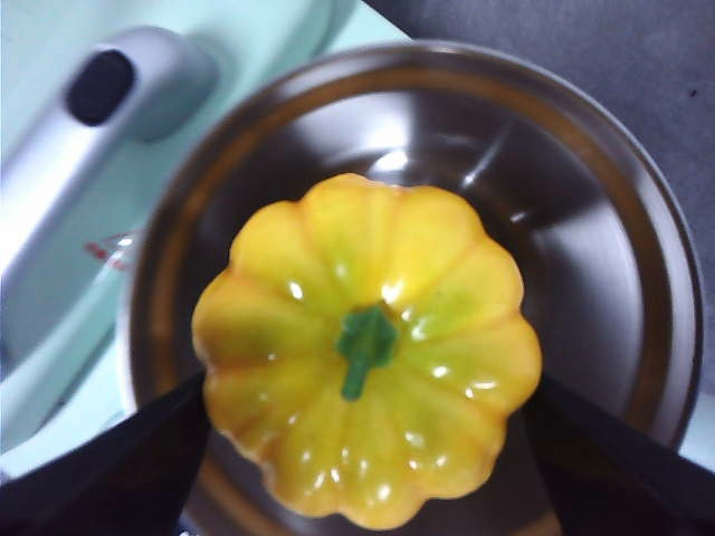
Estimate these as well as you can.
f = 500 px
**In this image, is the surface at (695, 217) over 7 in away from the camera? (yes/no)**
Yes

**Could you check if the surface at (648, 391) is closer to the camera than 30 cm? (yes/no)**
Yes

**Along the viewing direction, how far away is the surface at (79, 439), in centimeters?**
22.4

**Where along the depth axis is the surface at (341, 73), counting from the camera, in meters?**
0.137

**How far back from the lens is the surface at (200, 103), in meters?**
0.181

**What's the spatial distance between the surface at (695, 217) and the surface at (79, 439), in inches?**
12.9

